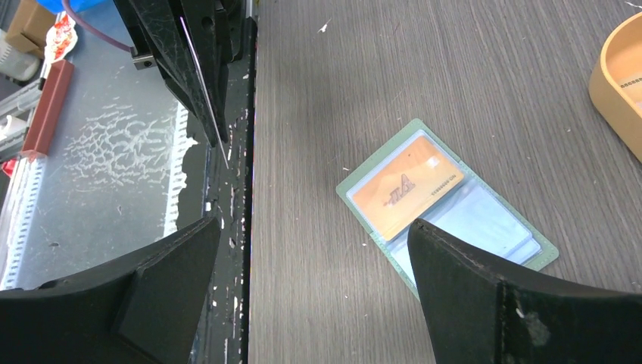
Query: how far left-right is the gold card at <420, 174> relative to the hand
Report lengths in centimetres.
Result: right 9.4
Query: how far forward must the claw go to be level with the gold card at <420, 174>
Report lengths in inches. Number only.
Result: 4.3
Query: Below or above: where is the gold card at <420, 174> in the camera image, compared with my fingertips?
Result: above
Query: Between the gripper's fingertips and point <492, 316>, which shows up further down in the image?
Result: point <492, 316>
